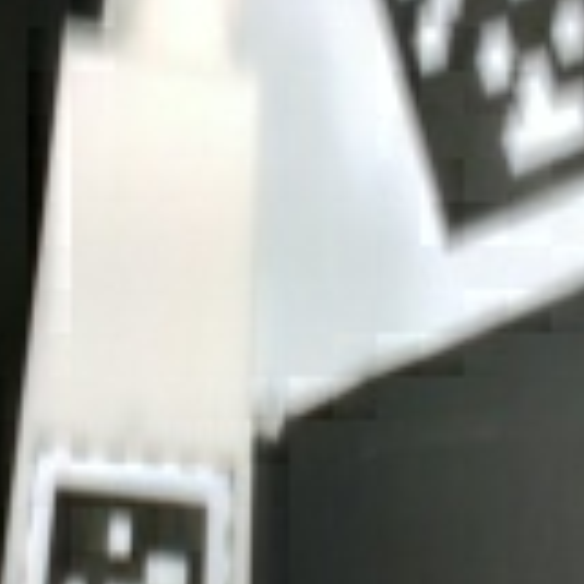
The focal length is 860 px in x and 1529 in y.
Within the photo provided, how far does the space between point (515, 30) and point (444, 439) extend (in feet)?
0.191

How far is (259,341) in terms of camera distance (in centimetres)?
15.1

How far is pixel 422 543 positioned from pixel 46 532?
0.065 m

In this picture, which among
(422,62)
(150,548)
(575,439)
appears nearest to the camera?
(150,548)

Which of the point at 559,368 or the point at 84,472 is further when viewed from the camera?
the point at 559,368

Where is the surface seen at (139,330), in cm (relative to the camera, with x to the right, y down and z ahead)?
(-2.1, 0.3, 11.5)

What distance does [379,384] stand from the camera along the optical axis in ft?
0.499

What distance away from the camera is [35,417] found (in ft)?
0.359

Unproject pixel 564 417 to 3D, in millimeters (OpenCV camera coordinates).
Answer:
(48, 13, 155)

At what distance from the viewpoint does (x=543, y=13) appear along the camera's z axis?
0.605ft

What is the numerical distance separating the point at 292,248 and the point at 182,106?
0.037 meters

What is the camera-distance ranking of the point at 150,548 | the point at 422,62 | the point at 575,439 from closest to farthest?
the point at 150,548 < the point at 575,439 < the point at 422,62

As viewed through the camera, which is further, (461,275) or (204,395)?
(461,275)

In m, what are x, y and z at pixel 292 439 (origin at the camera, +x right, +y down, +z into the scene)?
(0.000, 0.014, 0.146)

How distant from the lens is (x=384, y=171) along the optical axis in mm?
166

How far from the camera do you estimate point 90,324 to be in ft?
0.375

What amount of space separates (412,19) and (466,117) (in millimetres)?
17

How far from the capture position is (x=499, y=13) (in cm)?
18.3

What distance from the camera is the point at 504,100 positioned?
176 mm

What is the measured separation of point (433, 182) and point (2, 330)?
81mm

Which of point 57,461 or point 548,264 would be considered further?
point 548,264

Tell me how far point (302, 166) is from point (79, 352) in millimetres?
62

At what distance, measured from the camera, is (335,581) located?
5.50 inches
